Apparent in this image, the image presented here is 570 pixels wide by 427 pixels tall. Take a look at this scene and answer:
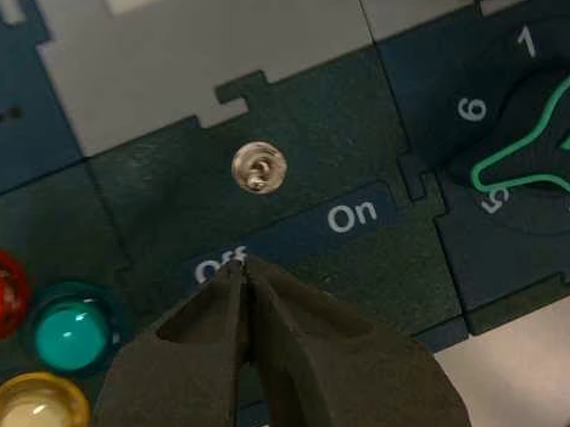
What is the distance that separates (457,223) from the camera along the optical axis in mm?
190

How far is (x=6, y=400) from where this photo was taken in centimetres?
16.1

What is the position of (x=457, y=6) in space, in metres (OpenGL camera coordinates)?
(0.055, 0.067, -0.176)

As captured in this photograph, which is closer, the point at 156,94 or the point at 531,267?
the point at 156,94

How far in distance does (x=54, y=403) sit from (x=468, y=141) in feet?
0.527

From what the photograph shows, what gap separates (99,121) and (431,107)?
0.353 ft

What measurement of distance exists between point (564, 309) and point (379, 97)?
0.201 meters

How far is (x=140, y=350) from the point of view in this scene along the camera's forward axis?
3.30 inches

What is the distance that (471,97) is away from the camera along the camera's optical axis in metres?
0.183

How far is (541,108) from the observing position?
0.168 metres

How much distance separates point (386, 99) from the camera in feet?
0.578

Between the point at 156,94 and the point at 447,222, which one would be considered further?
the point at 447,222

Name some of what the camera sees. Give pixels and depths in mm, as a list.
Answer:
- top switch (257, 164): 170 mm

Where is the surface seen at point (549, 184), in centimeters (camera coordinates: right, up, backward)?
(8.0, 0.9, -17.4)

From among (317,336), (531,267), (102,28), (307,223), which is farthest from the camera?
(531,267)

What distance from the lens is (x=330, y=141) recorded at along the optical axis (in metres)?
0.174

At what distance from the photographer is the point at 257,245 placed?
0.575 ft

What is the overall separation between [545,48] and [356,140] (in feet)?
0.232
